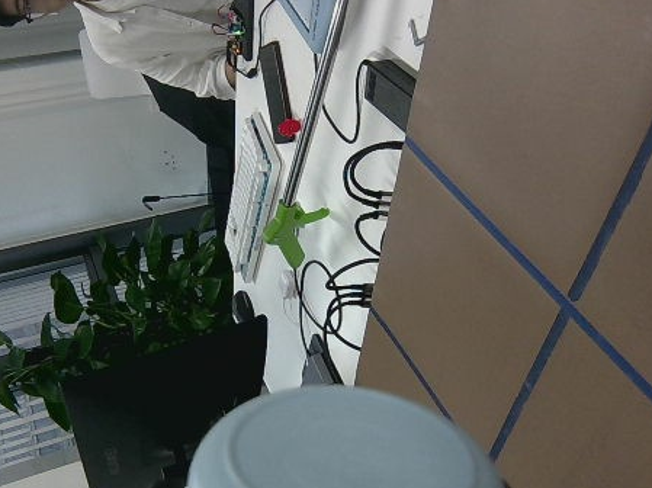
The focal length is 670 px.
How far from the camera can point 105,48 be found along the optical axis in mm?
1499

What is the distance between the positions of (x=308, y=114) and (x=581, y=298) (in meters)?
0.46

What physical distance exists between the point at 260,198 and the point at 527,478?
29.80 inches

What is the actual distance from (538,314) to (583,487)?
0.14m

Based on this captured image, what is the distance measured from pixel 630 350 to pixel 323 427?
402 mm

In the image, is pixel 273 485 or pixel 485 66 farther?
pixel 485 66

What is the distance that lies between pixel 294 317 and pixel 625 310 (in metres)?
0.86

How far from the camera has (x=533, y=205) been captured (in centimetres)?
52.2

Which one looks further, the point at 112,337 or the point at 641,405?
the point at 112,337

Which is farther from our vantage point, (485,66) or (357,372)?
(357,372)

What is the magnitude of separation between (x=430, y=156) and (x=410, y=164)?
36mm

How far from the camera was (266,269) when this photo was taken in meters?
1.38

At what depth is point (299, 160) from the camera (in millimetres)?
893

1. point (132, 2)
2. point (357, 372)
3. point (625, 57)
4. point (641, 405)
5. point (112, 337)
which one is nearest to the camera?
point (625, 57)

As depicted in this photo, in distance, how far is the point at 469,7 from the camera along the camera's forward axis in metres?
0.53

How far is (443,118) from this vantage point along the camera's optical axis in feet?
1.96

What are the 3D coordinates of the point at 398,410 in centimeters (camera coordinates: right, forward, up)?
(1.4, 13.3, -3.3)

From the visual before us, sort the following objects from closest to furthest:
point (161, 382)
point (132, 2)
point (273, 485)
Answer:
point (273, 485) < point (161, 382) < point (132, 2)

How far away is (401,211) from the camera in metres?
0.70

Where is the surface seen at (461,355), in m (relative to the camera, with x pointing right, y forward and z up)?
(0.132, 0.665, -0.109)

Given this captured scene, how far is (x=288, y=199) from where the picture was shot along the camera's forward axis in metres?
0.94

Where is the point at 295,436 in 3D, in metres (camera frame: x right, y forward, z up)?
(-0.006, 0.123, -0.035)

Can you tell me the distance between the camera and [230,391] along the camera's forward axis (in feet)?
3.53
